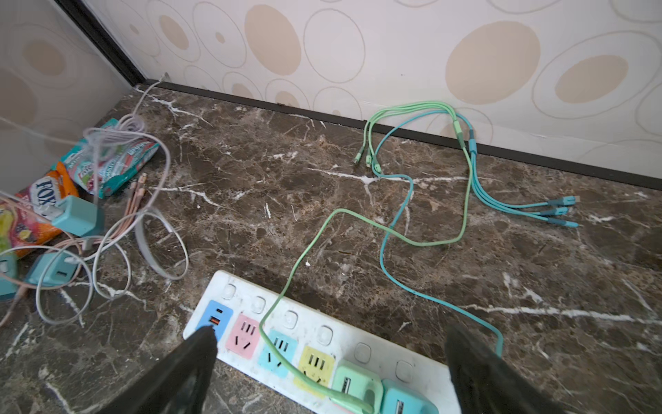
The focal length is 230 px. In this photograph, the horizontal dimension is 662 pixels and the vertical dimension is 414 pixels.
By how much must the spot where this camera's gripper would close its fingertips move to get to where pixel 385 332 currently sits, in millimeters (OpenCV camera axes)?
(64, 87, 172)

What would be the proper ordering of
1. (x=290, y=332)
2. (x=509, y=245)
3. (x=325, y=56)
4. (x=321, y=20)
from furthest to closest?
(x=325, y=56) > (x=321, y=20) > (x=509, y=245) > (x=290, y=332)

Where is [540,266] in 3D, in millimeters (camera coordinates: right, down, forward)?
(253, 70, 279)

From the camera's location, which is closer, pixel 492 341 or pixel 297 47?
pixel 492 341

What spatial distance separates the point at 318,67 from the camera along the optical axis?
0.402m

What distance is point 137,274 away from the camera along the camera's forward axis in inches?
13.12

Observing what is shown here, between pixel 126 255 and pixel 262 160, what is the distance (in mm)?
244

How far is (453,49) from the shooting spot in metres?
0.307

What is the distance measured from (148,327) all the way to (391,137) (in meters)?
0.437

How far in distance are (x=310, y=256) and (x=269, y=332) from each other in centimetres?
10.0

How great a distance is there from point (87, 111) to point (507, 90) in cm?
84.6

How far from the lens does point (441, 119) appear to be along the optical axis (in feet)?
1.273

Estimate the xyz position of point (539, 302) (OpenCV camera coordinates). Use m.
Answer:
(0.237, 0.103, 0.263)

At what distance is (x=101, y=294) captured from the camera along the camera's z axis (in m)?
0.325

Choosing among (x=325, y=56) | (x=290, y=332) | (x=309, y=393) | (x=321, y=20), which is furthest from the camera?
(x=325, y=56)

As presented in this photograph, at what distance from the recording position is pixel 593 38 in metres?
0.249

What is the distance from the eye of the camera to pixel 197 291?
1.026 feet

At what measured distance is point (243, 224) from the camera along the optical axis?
35.2cm

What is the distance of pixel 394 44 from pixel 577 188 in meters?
0.314

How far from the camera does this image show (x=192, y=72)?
525mm

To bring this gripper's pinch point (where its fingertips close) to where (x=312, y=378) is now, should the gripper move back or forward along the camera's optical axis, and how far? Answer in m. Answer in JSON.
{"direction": "forward", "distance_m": 0.136}

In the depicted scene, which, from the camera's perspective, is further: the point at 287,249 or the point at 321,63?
the point at 321,63

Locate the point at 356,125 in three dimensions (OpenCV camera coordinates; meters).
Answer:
(0.047, -0.136, 0.425)

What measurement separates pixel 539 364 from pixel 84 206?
0.623m

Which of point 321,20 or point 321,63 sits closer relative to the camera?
point 321,20

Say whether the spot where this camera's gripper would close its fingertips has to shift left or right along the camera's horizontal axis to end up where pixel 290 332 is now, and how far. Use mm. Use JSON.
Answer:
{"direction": "left", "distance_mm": 42}

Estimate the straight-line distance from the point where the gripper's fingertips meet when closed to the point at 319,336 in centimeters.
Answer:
17.0
